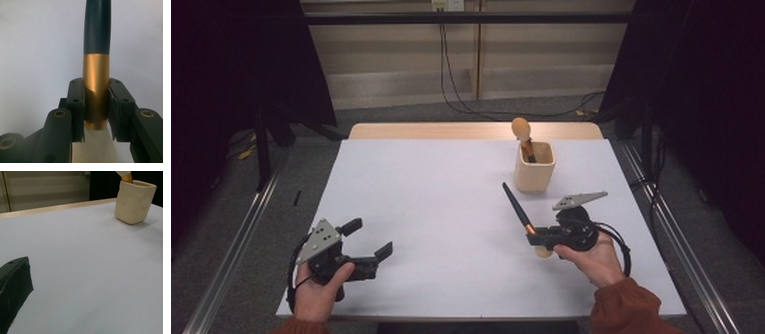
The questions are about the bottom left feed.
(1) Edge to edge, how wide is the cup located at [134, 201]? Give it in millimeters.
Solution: approximately 98 mm
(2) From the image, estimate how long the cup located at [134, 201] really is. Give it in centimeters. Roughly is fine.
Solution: approximately 14 cm
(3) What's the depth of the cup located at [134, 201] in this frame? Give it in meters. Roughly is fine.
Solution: approximately 0.40 m
